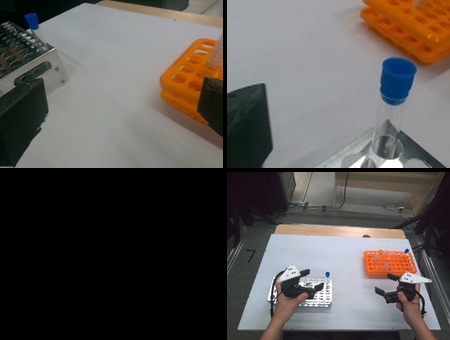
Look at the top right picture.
1. what is distance of the blue-capped tube at pixel 392,107 to the camera
Tell me briefly.
About 14.9 cm from the camera.
2. Tell me: the spot at 348,14 or the spot at 376,101, which is nearer the camera? Tell me briefly.
Looks like the spot at 376,101.
3. Could you work out the distance between the spot at 256,45 and the blue-capped tube at pixel 392,107? Tell me briefly.
I'd say 23.7 cm.
4. What's the distance from my viewpoint to the spot at 319,78? Tell me briefly.
About 32.1 cm.
5. Depth comparison between the spot at 270,157 and the spot at 334,61: which is farther? Tell me briefly.
The spot at 334,61 sits farther back.
6. What's the distance from my viewpoint to the spot at 256,45? Tell me briefly.
34.8 cm or so.
7. Tell me if the spot at 411,108 is nearer to the camera than 51 cm.
Yes.
